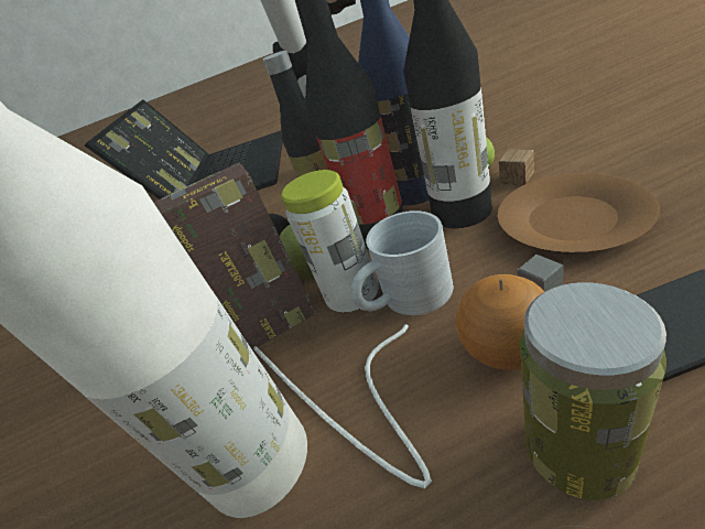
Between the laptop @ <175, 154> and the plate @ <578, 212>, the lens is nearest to the plate.
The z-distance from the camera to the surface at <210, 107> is 1580 mm.
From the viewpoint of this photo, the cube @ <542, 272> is 363 mm away.
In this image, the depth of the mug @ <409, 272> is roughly 371 mm.
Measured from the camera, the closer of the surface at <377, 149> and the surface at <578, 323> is the surface at <578, 323>.
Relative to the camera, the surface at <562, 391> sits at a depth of 190 mm.
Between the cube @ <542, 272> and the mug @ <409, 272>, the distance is 119 mm.
